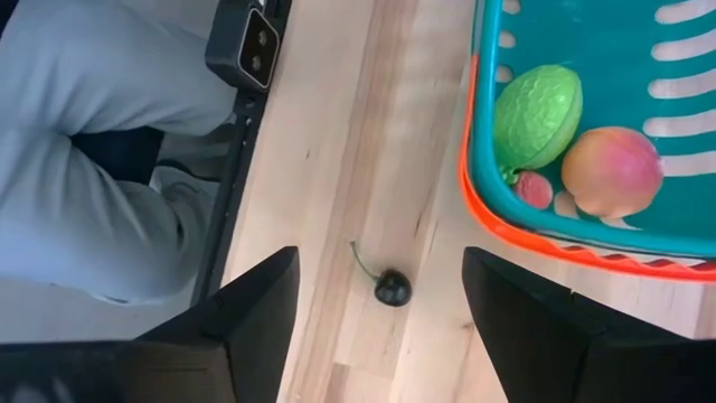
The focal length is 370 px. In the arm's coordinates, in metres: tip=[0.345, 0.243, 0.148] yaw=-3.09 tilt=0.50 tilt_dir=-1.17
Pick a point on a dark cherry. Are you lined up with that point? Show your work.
Dark cherry: at (394, 289)
Spot straight below the gripper: (412, 250)
Offset right in the image ≈ -0.011 m
Offset up in the image ≈ -0.025 m
Image right, in the arm's axes = (cos(yaw), sin(yaw)) = (cos(-3.09), sin(-3.09)) = (-0.999, -0.052)
Image up, in the arm's axes = (-sin(yaw), cos(yaw)) = (0.052, -0.999)
Move = offset right × image right + offset up × image up = -0.011 × (-0.999, -0.052) + (-0.025) × (0.052, -0.999) = (0.010, 0.026) m
Target = tip + move = (0.345, 0.243) + (0.010, 0.026) = (0.355, 0.269) m
Distance to move = √(0.010² + 0.026²) = 0.028 m
Lined up (within 0.02 m)? 0.028 ≥ 0.02, so no
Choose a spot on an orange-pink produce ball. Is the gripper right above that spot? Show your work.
Orange-pink produce ball: at (612, 174)
Spot straight below the gripper: (412, 250)
Offset right in the image ≈ 0.117 m
Offset up in the image ≈ 0.045 m
Image right, in the arm's axes = (cos(yaw), sin(yaw)) = (cos(-3.09), sin(-3.09)) = (-0.999, -0.052)
Image up, in the arm's axes = (-sin(yaw), cos(yaw)) = (0.052, -0.999)
Move = offset right × image right + offset up × image up = 0.117 × (-0.999, -0.052) + 0.045 × (0.052, -0.999) = (-0.115, -0.051) m
Target = tip + move = (0.345, 0.243) + (-0.115, -0.051) = (0.230, 0.192) m
Distance to move = √((-0.115)² + (-0.051)²) = 0.126 m
Lined up (within 0.02 m)? 0.126 ≥ 0.02, so no
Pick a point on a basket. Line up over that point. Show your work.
Basket: at (608, 35)
Spot straight below the gripper: (412, 250)
Offset right in the image ≈ 0.137 m
Offset up in the image ≈ 0.148 m
Image right, in the arm's axes = (cos(yaw), sin(yaw)) = (cos(-3.09), sin(-3.09)) = (-0.999, -0.052)
Image up, in the arm's axes = (-sin(yaw), cos(yaw)) = (0.052, -0.999)
Move = offset right × image right + offset up × image up = 0.137 × (-0.999, -0.052) + 0.148 × (0.052, -0.999) = (-0.129, -0.155) m
Target = tip + move = (0.345, 0.243) + (-0.129, -0.155) = (0.216, 0.088) m
Distance to move = √((-0.129)² + (-0.155)²) = 0.202 m
Lined up to begin with (within 0.02 m)? 0.202 ≥ 0.02, so no
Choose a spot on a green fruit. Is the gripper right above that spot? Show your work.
Green fruit: at (538, 105)
Spot straight below the gripper: (412, 250)
Offset right in the image ≈ 0.075 m
Offset up in the image ≈ 0.083 m
Image right, in the arm's axes = (cos(yaw), sin(yaw)) = (cos(-3.09), sin(-3.09)) = (-0.999, -0.052)
Image up, in the arm's axes = (-sin(yaw), cos(yaw)) = (0.052, -0.999)
Move = offset right × image right + offset up × image up = 0.075 × (-0.999, -0.052) + 0.083 × (0.052, -0.999) = (-0.071, -0.087) m
Target = tip + move = (0.345, 0.243) + (-0.071, -0.087) = (0.274, 0.156) m
Distance to move = √((-0.071)² + (-0.087)²) = 0.112 m
Lined up (within 0.02 m)? 0.112 ≥ 0.02, so no
